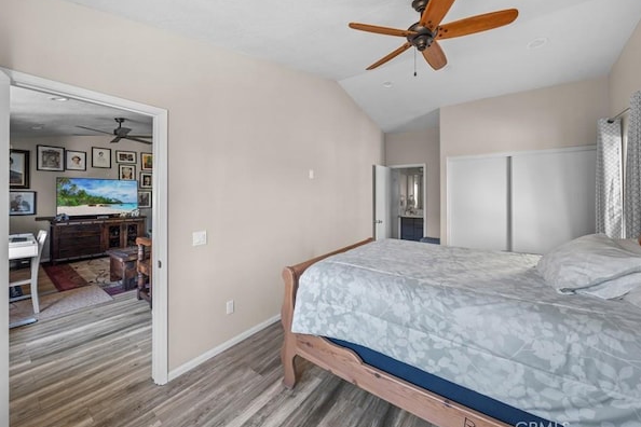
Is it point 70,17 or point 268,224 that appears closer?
point 70,17

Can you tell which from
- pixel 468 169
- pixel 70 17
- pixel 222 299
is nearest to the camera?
pixel 70 17

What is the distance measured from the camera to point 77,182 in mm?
5182

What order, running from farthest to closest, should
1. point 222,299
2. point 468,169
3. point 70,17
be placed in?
point 468,169 > point 222,299 > point 70,17

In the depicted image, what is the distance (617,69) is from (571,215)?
5.46 feet

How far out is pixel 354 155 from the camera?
433 cm

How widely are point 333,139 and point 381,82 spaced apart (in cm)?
102

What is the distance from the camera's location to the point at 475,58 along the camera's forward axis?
2.94m

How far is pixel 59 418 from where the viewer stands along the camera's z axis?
1.70 m

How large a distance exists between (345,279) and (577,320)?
1100 mm

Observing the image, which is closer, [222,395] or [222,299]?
[222,395]

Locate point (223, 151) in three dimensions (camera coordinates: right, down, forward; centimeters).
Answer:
(-90, -58, 240)

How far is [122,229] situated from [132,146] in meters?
1.95

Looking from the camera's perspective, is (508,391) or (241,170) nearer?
(508,391)

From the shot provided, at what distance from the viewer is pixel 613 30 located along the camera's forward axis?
235 centimetres

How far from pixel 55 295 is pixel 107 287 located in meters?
0.54

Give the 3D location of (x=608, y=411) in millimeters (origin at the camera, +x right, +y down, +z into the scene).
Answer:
(1111, 764, 1025)

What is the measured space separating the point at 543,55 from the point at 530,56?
0.12 meters

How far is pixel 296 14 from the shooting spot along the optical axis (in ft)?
6.58

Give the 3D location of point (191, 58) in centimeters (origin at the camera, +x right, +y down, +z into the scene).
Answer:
(-109, -131, 215)

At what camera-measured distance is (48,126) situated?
13.5 feet

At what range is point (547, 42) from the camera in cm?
260

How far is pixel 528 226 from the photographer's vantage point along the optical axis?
3572mm
